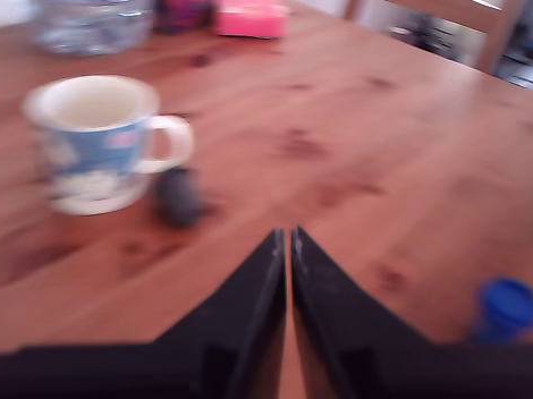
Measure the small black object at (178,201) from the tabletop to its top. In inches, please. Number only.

1.1

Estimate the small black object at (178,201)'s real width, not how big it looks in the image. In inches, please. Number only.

1.3

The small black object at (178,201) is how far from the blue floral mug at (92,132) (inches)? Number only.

3.2

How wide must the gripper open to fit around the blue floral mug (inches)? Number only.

4.2

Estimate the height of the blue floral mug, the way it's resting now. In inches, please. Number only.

3.0

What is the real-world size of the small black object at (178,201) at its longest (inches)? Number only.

1.8

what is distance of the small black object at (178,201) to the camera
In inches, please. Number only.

15.0

